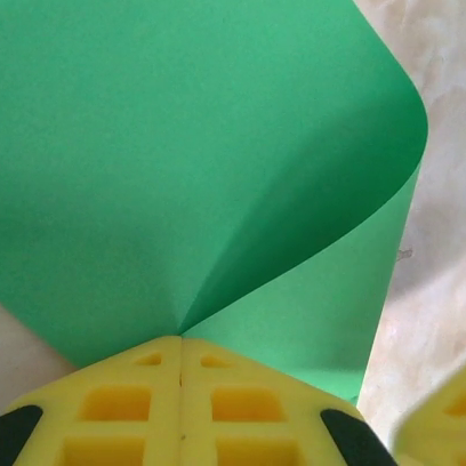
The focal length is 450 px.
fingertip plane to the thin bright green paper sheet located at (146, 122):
0.011 meters
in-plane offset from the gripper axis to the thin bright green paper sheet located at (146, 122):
0.007 meters left, then 0.048 meters up
